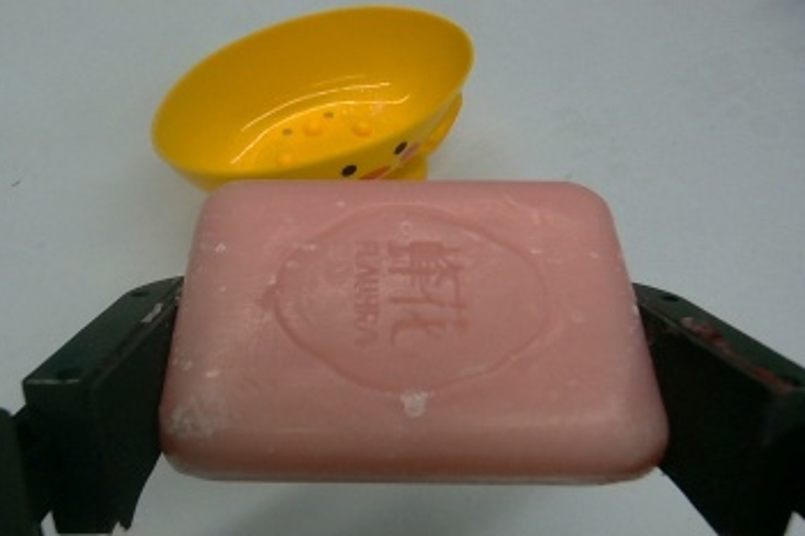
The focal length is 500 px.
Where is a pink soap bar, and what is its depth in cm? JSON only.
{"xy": [410, 339], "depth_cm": 7.6}
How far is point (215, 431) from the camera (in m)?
0.07
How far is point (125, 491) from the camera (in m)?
0.07
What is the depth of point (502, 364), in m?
0.07
